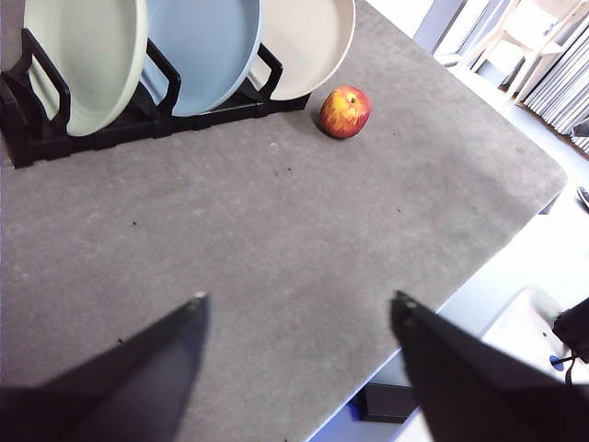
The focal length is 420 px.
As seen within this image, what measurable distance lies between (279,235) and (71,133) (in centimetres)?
23.7

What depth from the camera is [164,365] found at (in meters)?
0.10

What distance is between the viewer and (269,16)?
62.3 cm

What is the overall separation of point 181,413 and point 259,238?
0.35m

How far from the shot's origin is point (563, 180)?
832 millimetres

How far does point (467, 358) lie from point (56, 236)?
1.272 ft

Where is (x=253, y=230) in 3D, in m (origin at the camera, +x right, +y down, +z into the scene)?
(-0.053, 0.010, 0.462)

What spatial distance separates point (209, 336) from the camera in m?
0.37

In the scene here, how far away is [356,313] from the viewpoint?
1.456 ft

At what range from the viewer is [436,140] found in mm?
745

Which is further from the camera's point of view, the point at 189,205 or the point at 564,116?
the point at 564,116

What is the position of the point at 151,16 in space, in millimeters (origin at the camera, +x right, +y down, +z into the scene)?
(-189, -259, 530)

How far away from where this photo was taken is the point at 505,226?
0.65 metres

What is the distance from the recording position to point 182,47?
519mm

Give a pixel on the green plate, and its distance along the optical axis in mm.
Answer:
[83, 60], 438 mm

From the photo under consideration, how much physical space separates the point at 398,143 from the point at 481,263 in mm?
238

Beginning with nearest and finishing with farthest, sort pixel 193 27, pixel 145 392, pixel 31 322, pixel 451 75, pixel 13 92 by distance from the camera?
pixel 145 392 → pixel 31 322 → pixel 13 92 → pixel 193 27 → pixel 451 75

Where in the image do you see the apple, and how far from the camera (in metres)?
(345, 110), 0.591 metres

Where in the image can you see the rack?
(110, 123)

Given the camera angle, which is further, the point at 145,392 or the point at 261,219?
the point at 261,219
